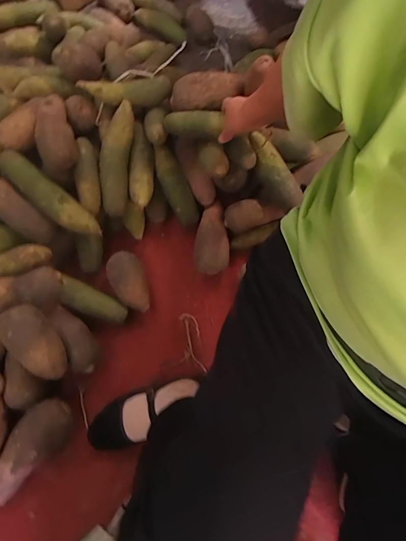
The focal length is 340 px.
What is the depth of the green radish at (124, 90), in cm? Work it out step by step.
Edges: (79, 87), (170, 80)
Actual span ≈ 19.4 cm
Apparent span = √((170 − 79)² + (87 − 80)²) = 91 px
Depth = focal length × actual span ÷ apparent span = 340 × 19.4 ÷ 91 = 72.5 cm
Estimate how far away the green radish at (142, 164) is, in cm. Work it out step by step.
Edges: (140, 123), (140, 207)
Actual span ≈ 17.9 cm
Apparent span = 207 − 123 = 84 px
Depth = focal length × actual span ÷ apparent span = 340 × 17.9 ÷ 84 = 72.5 cm
